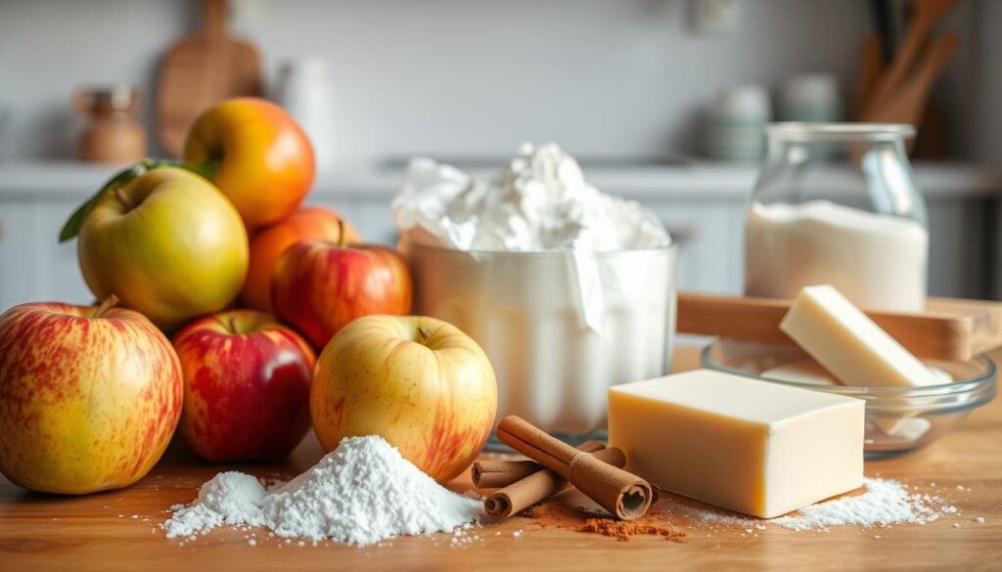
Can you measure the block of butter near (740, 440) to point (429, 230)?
Approximately 19.7 cm
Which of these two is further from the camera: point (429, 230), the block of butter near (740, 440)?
Point (429, 230)
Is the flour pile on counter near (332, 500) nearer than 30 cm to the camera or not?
No
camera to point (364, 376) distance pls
Approximately 71.0 cm
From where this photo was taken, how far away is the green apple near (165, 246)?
Approximately 76.3 cm
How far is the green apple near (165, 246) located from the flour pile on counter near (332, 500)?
Approximately 16.2 cm
